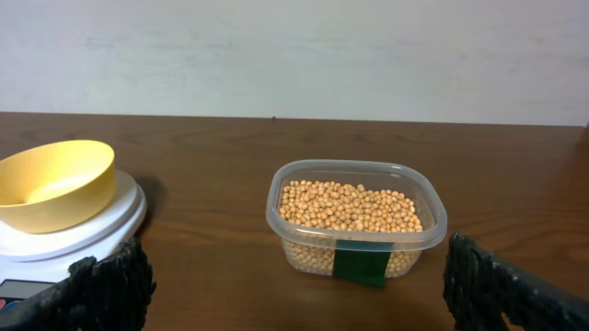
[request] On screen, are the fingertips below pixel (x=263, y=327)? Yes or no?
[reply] No
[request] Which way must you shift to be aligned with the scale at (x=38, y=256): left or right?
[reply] Left
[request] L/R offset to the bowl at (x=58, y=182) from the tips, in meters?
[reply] 0.267 m left
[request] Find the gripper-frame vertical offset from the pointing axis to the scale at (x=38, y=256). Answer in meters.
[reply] 0.121 m down
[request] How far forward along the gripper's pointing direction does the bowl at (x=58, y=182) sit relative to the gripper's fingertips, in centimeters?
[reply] Approximately 22.4 cm
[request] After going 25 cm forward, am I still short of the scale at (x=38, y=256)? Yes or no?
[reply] No
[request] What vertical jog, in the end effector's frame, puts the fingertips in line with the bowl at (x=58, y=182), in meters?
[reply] 0.088 m down
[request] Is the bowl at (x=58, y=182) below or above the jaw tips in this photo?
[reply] Above
